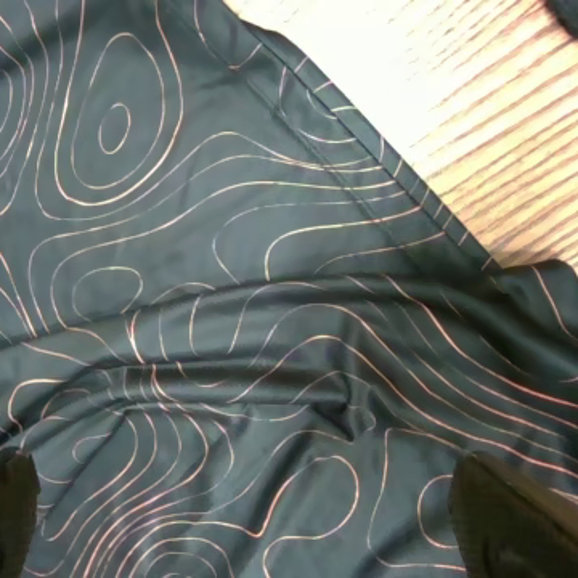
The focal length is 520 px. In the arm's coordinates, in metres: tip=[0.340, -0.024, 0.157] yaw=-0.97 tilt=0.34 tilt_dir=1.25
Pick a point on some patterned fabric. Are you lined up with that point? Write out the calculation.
Patterned fabric: at (106, 262)
Where the gripper would land: (314, 305)
Error right in the image ≈ -0.110 m
Error up in the image ≈ 0.018 m
Image right, in the arm's axes = (cos(yaw), sin(yaw)) = (cos(-0.97), sin(-0.97)) = (0.565, -0.825)
Image up, in the arm's axes = (-sin(yaw), cos(yaw)) = (0.825, 0.565)
Move = error right × image right + error up × image up = -0.110 × (0.565, -0.825) + 0.018 × (0.825, 0.565) = (-0.047, 0.101) m
Target = tip + move = (0.340, -0.024) + (-0.047, 0.101) = (0.293, 0.077) m
Length of the move = √((-0.047)² + 0.101²) = 0.111 m
Lined up (within 0.02 m)? 0.111 ≥ 0.02, so no
